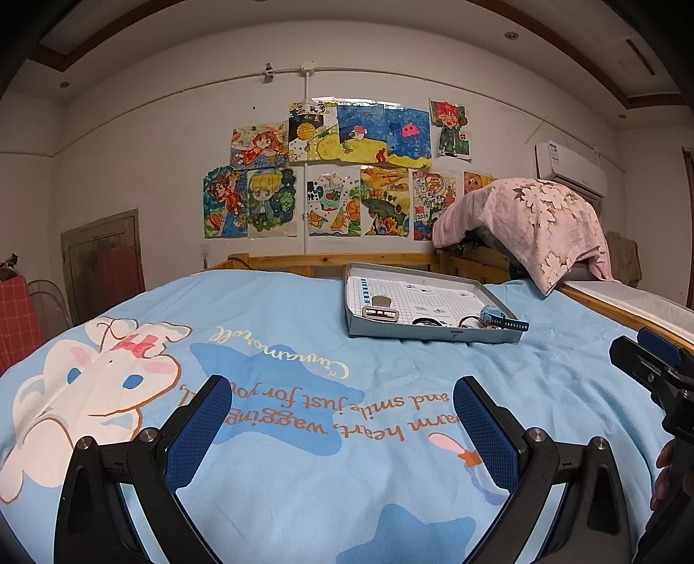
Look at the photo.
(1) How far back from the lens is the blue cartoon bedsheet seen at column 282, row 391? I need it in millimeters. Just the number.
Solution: 281
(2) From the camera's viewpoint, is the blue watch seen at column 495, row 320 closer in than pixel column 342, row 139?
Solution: yes
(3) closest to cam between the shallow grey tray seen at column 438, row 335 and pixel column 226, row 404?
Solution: pixel column 226, row 404
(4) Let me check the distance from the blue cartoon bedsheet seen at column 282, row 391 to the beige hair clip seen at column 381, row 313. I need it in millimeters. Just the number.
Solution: 228
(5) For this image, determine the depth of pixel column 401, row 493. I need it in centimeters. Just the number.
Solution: 16.2
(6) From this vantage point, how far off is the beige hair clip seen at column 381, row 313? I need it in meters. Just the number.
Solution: 0.449
